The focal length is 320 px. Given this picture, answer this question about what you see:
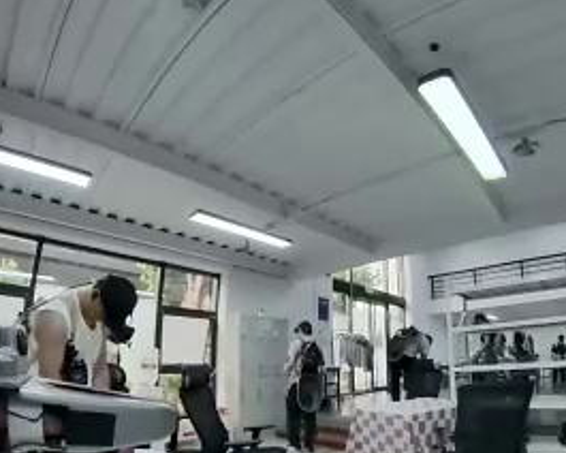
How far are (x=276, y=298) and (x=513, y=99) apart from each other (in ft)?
15.331

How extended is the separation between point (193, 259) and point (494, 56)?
4740 mm

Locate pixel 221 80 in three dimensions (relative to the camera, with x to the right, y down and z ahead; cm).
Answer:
(-44.8, -99.0, 229.9)

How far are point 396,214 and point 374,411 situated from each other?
8.239 feet

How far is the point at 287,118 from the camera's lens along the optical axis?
259.7 centimetres

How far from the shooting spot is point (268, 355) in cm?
467.0

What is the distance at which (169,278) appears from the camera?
16.739 ft

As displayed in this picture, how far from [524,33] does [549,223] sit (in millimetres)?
2366

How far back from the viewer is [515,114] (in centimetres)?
204.9

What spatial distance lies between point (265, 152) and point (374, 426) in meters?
2.441

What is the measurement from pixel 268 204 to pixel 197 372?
192.4cm

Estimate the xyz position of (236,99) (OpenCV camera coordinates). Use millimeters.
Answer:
(-362, -915, 2461)

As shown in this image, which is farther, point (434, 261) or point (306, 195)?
point (434, 261)

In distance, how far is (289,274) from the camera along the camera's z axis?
19.015ft

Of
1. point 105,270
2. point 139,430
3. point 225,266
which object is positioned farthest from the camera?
point 225,266

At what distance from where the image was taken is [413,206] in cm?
361.1

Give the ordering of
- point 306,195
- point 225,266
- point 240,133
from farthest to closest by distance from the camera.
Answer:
point 225,266 > point 306,195 > point 240,133

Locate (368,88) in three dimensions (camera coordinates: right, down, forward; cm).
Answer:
(53.4, -96.9, 219.5)

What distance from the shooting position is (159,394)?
3.946m

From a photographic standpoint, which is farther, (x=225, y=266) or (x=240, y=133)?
(x=225, y=266)

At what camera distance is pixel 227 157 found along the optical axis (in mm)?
3128

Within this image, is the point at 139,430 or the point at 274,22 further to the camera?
the point at 274,22

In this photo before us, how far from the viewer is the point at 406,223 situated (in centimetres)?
403.3
